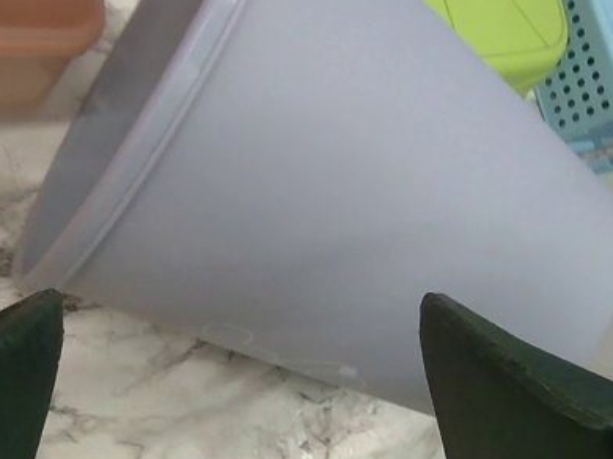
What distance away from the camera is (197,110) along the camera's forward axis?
196 millimetres

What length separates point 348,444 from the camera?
0.455m

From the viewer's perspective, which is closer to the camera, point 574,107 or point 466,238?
point 466,238

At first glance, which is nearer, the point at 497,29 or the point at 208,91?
the point at 208,91

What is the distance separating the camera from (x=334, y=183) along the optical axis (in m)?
0.229

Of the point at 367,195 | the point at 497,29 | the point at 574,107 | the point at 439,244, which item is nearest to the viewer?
the point at 367,195

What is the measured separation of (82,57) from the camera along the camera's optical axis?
419mm

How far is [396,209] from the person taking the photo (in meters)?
0.245

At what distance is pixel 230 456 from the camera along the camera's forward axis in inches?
16.11

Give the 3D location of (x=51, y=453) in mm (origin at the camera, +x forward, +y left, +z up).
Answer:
(356, 152, -133)

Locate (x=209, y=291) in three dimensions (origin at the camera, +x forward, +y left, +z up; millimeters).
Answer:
(244, 39, -25)

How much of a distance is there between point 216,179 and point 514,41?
1.335 ft

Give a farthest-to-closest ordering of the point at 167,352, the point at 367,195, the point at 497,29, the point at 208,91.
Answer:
1. the point at 497,29
2. the point at 167,352
3. the point at 367,195
4. the point at 208,91

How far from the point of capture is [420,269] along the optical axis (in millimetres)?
263

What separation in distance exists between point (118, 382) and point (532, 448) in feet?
1.109

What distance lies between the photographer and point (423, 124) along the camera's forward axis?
0.245 m

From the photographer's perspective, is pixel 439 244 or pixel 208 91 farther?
pixel 439 244

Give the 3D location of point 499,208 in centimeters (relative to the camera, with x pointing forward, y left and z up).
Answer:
(27.1, -8.3, 0.9)

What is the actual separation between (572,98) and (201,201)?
0.521m

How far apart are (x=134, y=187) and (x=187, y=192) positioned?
0.061 feet

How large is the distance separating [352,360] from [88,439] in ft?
0.603

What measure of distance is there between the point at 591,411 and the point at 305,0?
0.564 ft

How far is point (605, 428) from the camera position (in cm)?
7.1
